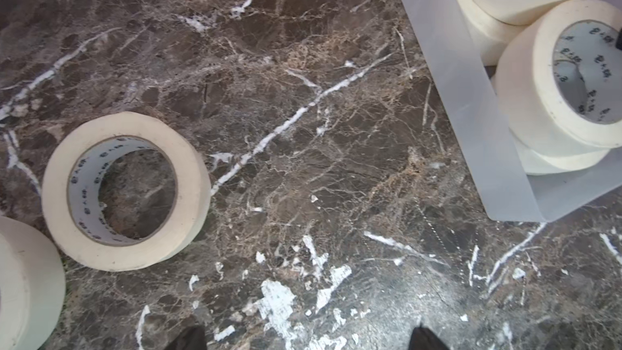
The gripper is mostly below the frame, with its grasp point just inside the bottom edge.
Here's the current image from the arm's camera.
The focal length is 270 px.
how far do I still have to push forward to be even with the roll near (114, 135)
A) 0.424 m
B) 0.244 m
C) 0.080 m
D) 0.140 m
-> D
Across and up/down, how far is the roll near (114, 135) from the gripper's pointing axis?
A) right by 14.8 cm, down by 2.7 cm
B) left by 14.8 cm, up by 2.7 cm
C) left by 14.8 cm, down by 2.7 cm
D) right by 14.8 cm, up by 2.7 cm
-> B
